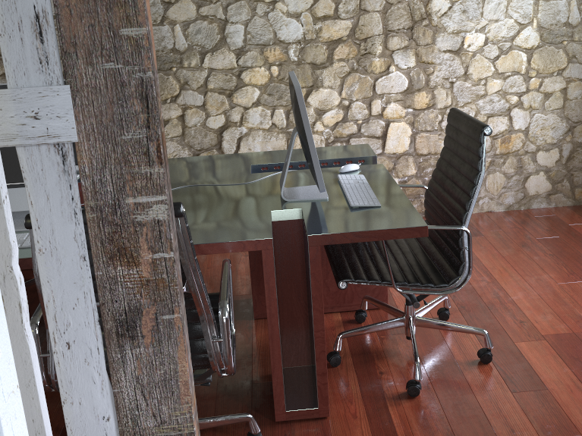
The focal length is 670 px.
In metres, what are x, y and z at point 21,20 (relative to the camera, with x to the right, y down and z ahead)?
(-0.54, -0.39, 1.32)

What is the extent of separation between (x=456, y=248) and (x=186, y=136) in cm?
225

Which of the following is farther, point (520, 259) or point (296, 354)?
point (520, 259)

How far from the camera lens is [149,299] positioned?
1.53m

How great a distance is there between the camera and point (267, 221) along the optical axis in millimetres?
2494

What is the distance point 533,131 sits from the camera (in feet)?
14.5

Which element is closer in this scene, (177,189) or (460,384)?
(460,384)

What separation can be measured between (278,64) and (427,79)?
0.96m

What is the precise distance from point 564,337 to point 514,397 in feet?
1.77

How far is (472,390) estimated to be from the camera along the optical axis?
8.77 feet

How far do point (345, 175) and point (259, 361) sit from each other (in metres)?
0.90

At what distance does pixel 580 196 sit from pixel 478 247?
1082 mm

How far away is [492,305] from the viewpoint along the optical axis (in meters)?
3.31

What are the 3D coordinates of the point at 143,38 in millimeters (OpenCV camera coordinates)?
(-299, -363, 1340)

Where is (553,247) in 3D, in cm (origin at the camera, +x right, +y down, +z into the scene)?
(154, 17, 394)

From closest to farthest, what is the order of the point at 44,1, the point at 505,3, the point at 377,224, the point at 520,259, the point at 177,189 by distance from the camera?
the point at 44,1 → the point at 377,224 → the point at 177,189 → the point at 520,259 → the point at 505,3

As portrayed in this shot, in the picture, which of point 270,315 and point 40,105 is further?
point 270,315

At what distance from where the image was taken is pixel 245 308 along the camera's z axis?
3464 millimetres

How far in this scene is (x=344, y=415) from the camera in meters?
2.58

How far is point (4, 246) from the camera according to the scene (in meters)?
1.48

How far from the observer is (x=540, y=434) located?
2.40 meters

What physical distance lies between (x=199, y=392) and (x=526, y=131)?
112 inches

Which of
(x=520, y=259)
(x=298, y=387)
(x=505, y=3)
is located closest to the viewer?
(x=298, y=387)
